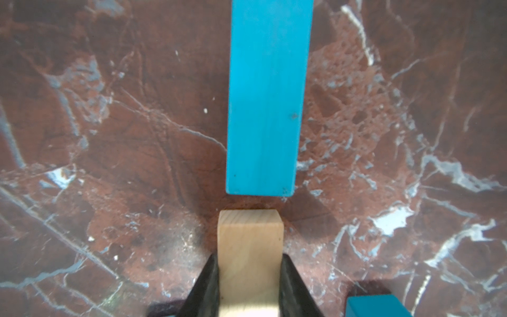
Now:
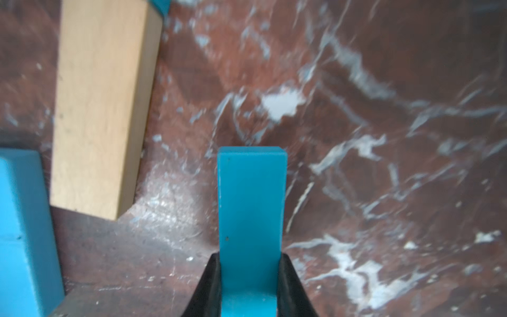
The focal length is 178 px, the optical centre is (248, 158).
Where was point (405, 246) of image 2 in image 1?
out of view
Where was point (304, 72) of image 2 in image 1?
[409, 190]
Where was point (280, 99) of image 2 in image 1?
[390, 217]
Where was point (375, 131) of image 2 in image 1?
[483, 218]
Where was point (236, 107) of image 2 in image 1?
[351, 234]
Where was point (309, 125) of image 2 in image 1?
[420, 230]
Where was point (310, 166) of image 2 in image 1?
[426, 261]
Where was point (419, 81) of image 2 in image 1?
out of view
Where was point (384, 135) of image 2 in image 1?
[493, 219]
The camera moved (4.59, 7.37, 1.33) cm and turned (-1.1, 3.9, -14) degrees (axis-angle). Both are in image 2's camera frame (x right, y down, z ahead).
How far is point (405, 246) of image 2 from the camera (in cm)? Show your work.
In image 1: out of view, so can't triangulate
Depth by eye ≈ 11.5 cm
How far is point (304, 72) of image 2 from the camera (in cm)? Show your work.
In image 1: (409, 190)
Lens distortion: small, but non-square pixels can throw off triangulation
Depth by eye ≈ 8.8 cm
